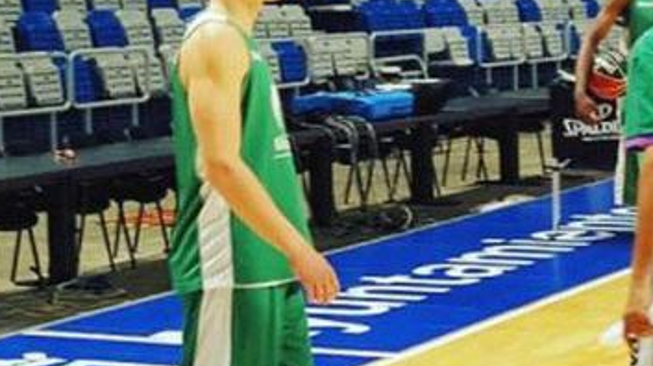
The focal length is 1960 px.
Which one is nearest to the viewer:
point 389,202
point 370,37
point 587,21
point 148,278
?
point 148,278

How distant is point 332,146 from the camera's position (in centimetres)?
1167

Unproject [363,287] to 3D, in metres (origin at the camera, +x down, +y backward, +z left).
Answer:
(0.52, -9.69, -0.18)

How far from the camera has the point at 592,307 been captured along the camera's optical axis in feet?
29.3

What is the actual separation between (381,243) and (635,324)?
7656 millimetres

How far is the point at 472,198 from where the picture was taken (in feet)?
44.1

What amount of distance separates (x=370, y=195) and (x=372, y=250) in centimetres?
294

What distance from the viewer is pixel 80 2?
15.5m

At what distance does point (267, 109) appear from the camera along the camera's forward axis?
4.32m

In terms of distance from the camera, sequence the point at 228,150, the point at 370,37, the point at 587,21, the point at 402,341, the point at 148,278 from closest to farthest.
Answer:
the point at 228,150
the point at 402,341
the point at 148,278
the point at 370,37
the point at 587,21

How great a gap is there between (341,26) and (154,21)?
10.1ft

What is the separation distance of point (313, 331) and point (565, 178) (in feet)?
22.1

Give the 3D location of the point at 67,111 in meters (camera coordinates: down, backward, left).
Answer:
(-0.50, -14.01, 1.83)

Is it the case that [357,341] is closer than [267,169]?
No

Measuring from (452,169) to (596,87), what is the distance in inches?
197

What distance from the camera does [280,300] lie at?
4356mm

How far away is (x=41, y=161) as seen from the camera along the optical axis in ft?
31.8

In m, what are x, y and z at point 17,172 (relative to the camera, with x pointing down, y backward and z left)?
(-0.04, -9.23, 1.44)

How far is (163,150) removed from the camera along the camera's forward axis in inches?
406

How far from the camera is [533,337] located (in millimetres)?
8238

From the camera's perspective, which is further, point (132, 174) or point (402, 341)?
point (132, 174)

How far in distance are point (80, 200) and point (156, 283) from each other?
649 mm
